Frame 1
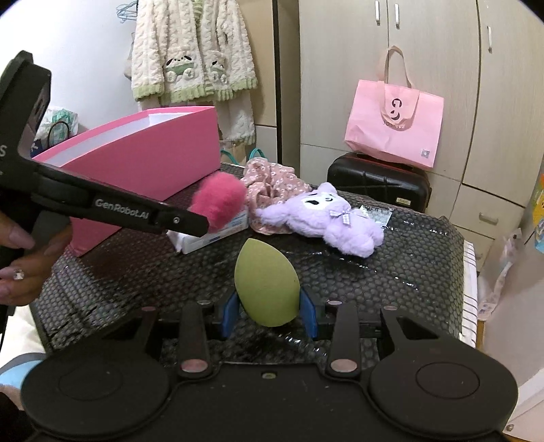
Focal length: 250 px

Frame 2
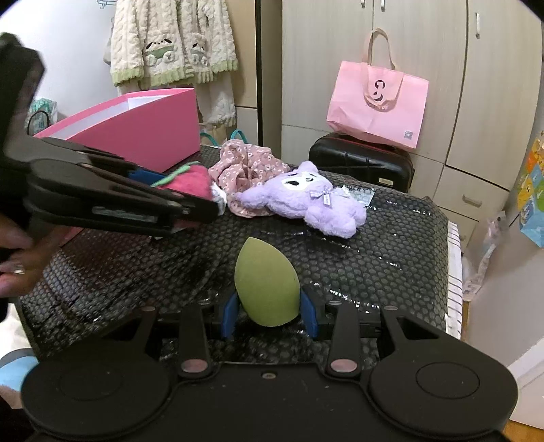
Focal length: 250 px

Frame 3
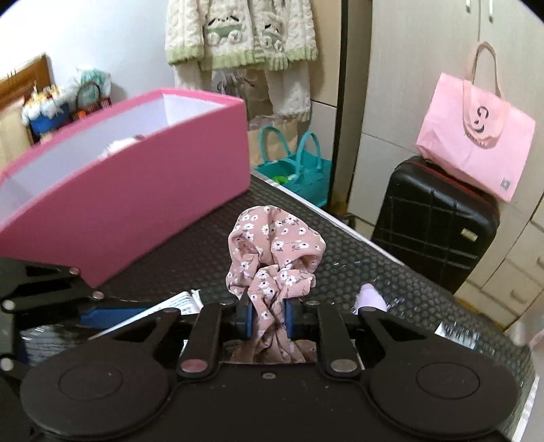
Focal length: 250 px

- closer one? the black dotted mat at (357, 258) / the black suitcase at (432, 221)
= black dotted mat
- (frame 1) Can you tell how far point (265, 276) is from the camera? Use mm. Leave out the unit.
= 133
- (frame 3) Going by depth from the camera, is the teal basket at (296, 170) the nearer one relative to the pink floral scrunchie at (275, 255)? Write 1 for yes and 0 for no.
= 0
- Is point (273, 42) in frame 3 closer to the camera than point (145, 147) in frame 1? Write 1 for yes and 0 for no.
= 0
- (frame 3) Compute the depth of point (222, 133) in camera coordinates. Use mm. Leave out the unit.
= 230
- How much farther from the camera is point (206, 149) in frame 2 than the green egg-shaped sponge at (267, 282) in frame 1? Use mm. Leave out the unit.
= 282
